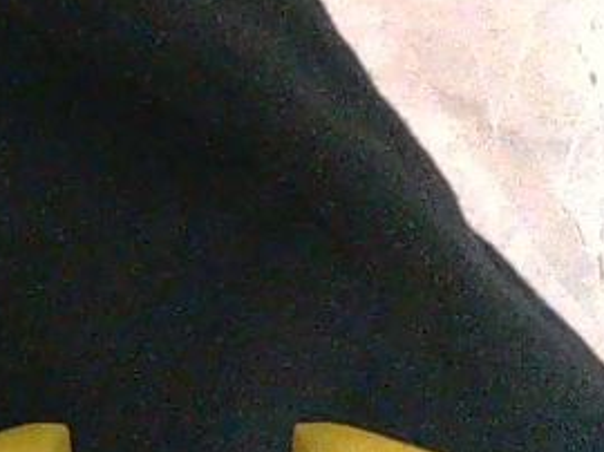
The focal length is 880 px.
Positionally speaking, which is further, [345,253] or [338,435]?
[345,253]

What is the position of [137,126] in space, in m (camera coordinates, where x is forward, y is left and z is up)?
(0.131, 0.025, 0.015)

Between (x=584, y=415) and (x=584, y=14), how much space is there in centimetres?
6.5

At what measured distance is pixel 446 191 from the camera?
0.473 ft

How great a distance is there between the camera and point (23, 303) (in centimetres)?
13.2

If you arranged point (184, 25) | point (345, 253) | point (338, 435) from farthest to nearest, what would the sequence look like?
point (345, 253) > point (184, 25) > point (338, 435)

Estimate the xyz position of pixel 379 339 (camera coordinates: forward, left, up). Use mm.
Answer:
(145, -12, -18)

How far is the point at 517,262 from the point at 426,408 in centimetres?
2.8

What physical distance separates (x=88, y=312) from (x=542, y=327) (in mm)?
73

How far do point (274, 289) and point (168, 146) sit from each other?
0.03 m

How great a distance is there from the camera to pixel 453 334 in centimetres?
14.6

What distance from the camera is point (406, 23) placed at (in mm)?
136

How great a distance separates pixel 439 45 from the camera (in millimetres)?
138

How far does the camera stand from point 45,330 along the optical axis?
0.13 meters

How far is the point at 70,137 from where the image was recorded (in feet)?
0.43

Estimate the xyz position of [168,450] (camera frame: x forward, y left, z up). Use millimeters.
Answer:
(143, 22, -36)

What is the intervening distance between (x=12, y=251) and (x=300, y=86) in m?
0.05

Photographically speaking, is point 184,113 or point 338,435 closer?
point 338,435

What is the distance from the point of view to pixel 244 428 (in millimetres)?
144

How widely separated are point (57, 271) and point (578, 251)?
0.283ft

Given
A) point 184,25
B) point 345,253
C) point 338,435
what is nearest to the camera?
point 338,435

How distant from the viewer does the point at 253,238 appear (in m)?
0.14

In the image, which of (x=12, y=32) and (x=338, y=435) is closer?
(x=338, y=435)
